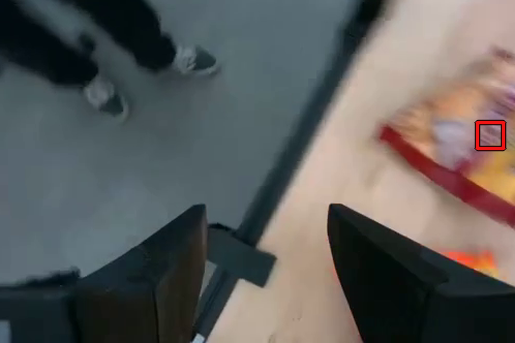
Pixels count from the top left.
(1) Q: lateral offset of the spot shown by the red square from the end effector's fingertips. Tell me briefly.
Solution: 15.2 cm right or so.
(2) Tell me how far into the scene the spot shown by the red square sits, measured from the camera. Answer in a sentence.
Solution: It's about 21.4 cm away.
